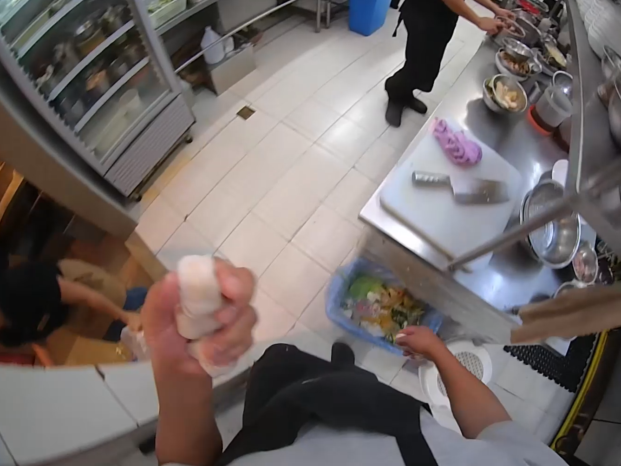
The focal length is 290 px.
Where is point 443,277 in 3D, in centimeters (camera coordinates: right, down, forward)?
(36.3, 12.7, 72.2)

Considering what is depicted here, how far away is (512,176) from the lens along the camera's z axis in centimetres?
75.5

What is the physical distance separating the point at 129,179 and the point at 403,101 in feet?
6.019

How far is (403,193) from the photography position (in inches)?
27.52

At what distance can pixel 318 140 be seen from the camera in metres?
1.765

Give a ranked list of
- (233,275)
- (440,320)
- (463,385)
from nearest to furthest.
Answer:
(233,275) → (463,385) → (440,320)

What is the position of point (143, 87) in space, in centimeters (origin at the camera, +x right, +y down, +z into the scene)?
(-97.0, -77.9, 124.8)

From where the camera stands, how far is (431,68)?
1.257m

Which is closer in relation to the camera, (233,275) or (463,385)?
(233,275)

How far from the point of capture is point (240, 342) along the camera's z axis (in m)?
0.232

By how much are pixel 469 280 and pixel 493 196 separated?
0.847ft

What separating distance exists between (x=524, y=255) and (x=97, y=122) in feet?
6.448

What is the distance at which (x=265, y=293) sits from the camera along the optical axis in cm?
144.9

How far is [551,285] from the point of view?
60.3cm

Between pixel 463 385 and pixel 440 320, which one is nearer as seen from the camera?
pixel 463 385

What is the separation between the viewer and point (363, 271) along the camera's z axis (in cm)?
112.0

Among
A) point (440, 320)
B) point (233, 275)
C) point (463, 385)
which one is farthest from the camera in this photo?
point (440, 320)

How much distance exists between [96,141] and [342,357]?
167.6 cm

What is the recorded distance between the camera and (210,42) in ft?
4.785

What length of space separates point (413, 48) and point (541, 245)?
4.016 feet

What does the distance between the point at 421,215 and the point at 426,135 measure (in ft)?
0.873

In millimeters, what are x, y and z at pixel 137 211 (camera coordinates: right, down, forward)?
(-1118, -115, 1586)
